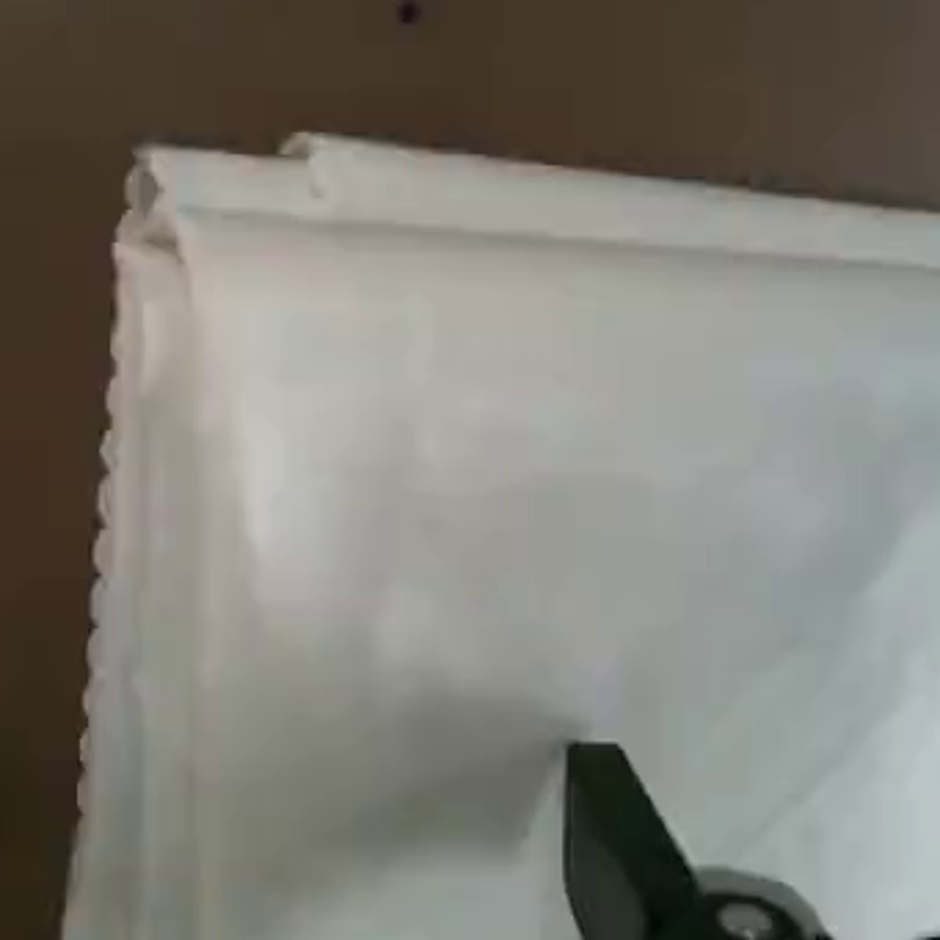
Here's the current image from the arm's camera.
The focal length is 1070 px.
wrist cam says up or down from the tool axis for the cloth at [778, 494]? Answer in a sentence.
Go up.
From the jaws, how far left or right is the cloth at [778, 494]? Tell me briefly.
Looks like 7.7 cm to the right.
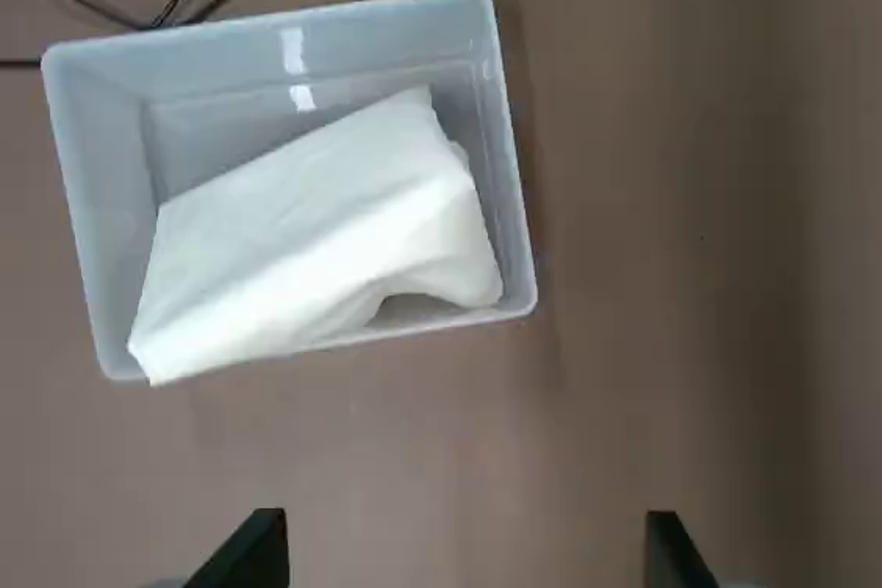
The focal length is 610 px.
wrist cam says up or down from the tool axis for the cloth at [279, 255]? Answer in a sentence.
Go up.
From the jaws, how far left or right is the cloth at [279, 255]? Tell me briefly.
Looks like 14.3 cm to the left.
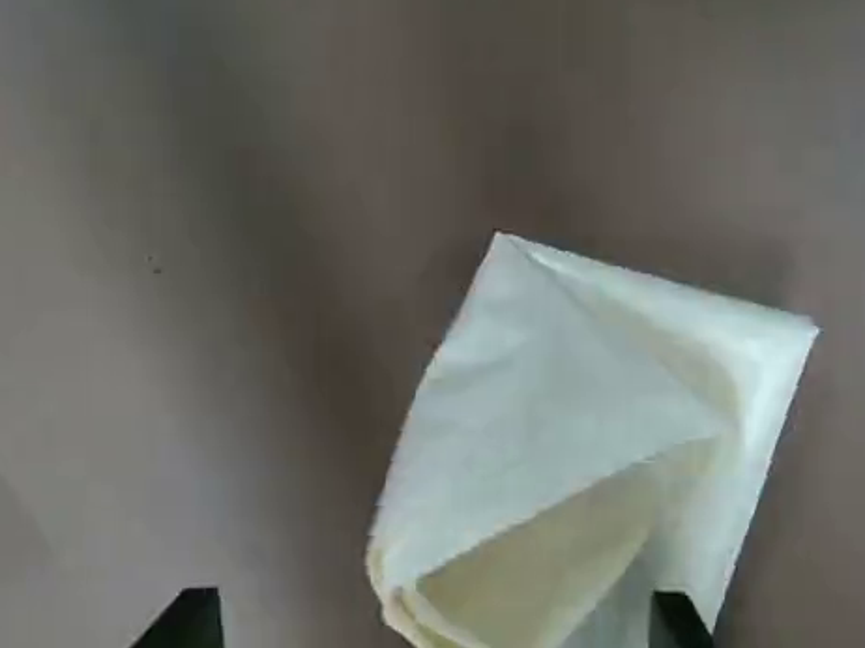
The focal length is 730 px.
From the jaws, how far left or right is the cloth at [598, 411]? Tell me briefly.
Looks like 6.7 cm to the right.
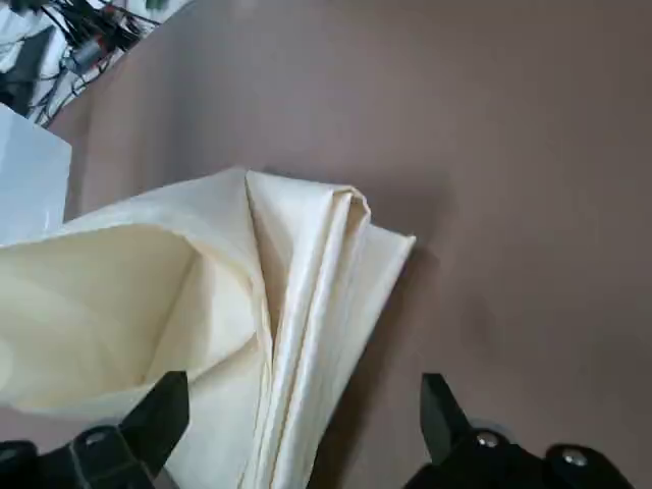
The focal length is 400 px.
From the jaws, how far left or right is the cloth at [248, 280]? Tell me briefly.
Looks like 4.6 cm to the left.
